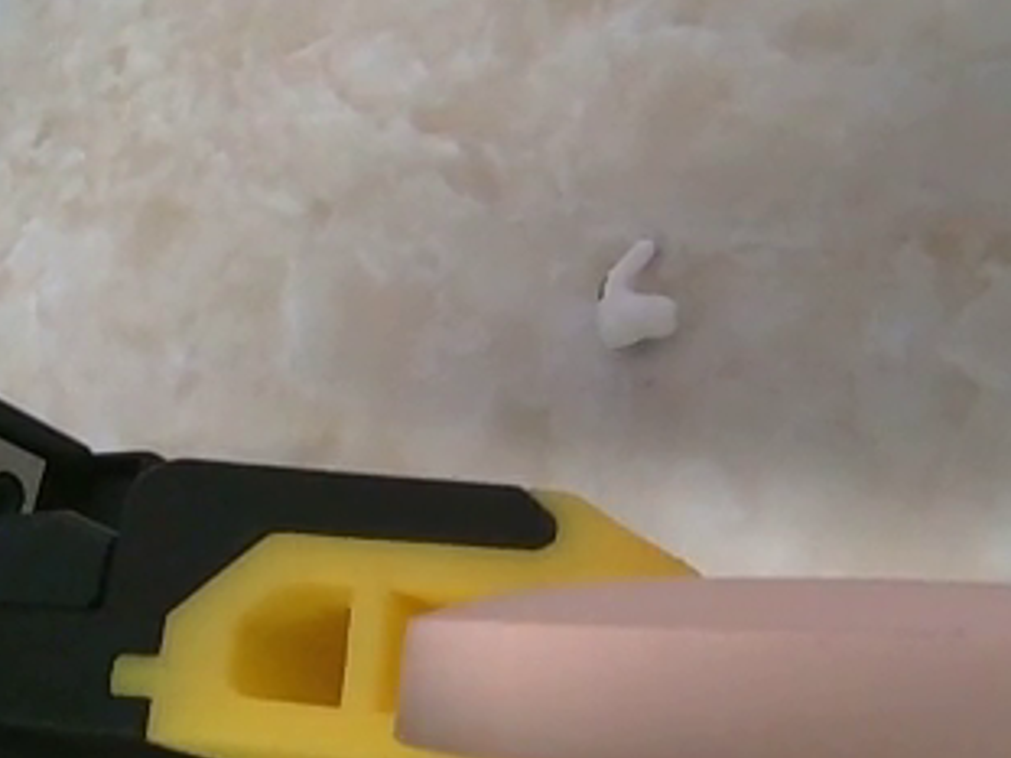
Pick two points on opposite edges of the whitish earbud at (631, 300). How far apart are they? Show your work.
Actual span ≈ 2.5 cm
Opposite edges: (618, 260), (646, 344)
Span in pixels = sqrt((646 - 618)^2 + (344 - 260)^2) = 89 px
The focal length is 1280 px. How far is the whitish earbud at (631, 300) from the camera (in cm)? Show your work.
Distance = focal length * actual span / span in pixels = 1280 * 2.5 / 89 = 36.0 cm
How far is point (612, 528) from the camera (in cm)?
11.3
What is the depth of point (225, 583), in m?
0.112
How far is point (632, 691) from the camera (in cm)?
6.7
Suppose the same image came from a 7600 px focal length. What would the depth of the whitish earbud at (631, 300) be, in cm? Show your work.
Distance = focal length * actual span / span in pixels = 7600 * 2.5 / 89 = 213.5 cm
